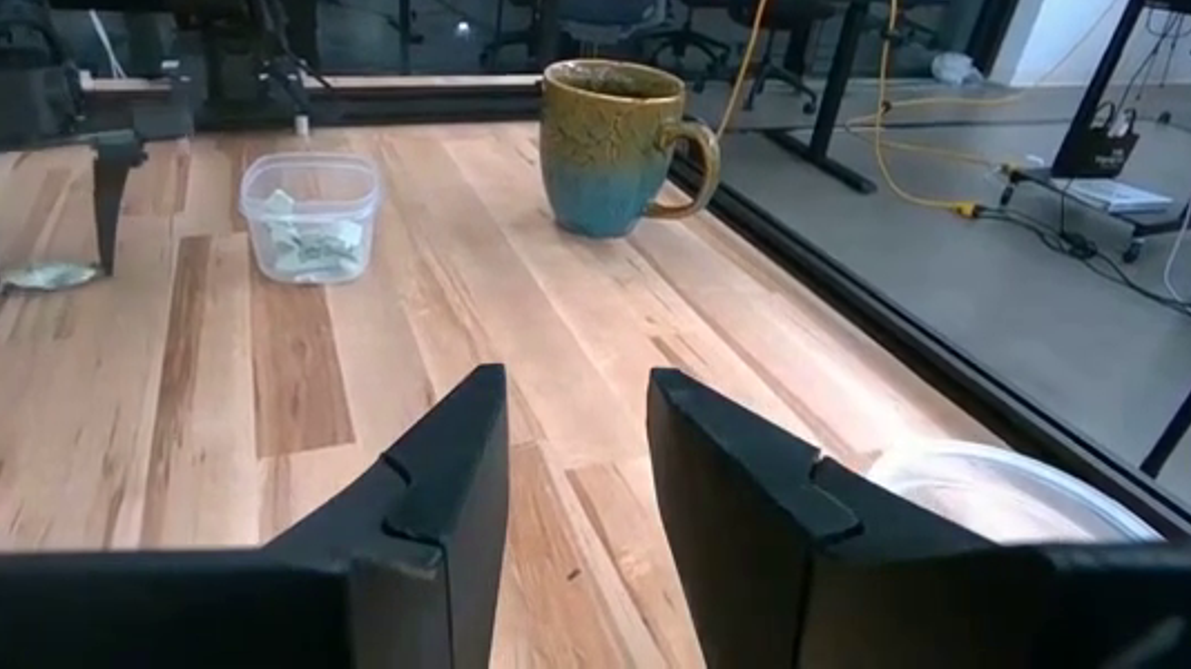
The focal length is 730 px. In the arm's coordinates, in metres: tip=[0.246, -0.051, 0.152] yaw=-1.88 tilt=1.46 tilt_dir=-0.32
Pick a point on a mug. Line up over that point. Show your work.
Mug: pixel (612, 103)
Spot straight below the gripper: below the image
Gap right in the image ≈ 0.053 m
Gap up in the image ≈ 0.382 m
Image right, in the arm's axes = (cos(yaw), sin(yaw)) = (cos(-1.88), sin(-1.88)) = (-0.304, -0.953)
Image up, in the arm's axes = (-sin(yaw), cos(yaw)) = (0.953, -0.304)
Move = gap right * image right + gap up * image up = 0.053 * (-0.304, -0.953) + 0.382 * (0.953, -0.304) = (0.348, -0.167) m
New position = tip + move = (0.246, -0.051) + (0.348, -0.167) = (0.594, -0.218) m
Distance to move = sqrt(0.348^2 + (-0.167)^2) = 0.386 m
Already lined up (within 0.02 m)? 0.386 >= 0.02, so no
